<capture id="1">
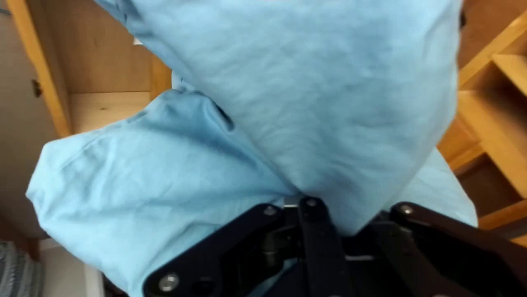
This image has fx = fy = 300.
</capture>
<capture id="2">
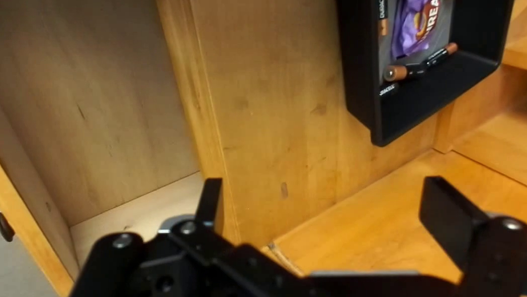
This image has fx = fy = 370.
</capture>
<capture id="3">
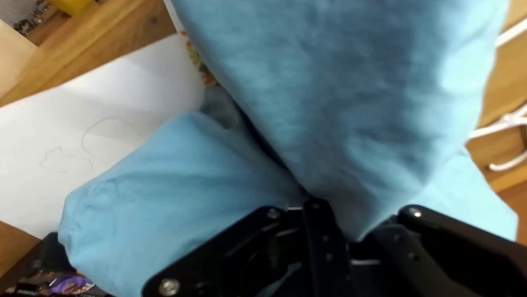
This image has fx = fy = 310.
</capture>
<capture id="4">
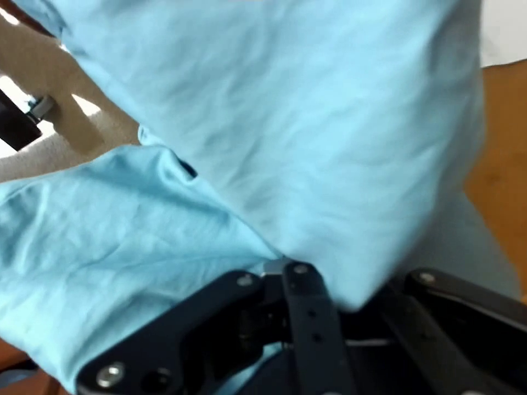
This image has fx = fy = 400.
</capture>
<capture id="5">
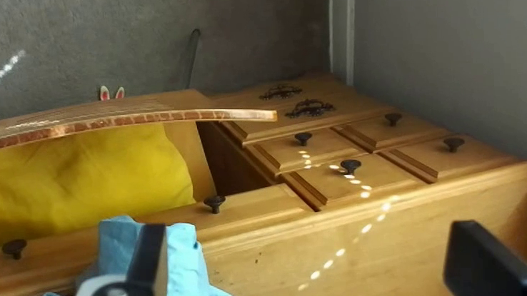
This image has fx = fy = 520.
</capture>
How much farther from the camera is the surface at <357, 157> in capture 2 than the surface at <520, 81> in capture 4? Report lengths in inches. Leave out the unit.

5.1

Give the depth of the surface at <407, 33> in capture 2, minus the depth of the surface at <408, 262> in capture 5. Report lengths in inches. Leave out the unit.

-17.5

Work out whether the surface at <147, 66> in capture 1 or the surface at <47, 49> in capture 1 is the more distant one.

surface at <147, 66> in capture 1

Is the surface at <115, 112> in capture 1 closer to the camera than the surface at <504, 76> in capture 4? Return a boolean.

false

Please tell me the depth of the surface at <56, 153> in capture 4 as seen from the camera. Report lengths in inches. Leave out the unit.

40.0

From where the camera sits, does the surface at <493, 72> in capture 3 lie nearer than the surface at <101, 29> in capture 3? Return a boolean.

false

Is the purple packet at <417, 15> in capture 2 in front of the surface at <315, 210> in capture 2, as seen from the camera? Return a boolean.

true

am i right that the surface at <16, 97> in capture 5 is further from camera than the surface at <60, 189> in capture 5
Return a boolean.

true

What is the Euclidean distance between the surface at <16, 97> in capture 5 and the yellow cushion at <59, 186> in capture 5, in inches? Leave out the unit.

20.8

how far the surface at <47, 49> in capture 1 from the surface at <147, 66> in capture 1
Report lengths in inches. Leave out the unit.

7.3

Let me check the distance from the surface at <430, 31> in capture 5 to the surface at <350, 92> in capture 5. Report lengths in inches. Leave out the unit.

9.7

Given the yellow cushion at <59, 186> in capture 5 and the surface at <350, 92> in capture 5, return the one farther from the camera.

surface at <350, 92> in capture 5

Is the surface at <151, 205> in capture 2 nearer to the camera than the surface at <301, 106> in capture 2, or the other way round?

surface at <301, 106> in capture 2

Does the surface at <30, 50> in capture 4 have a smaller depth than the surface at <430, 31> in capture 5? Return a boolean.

true

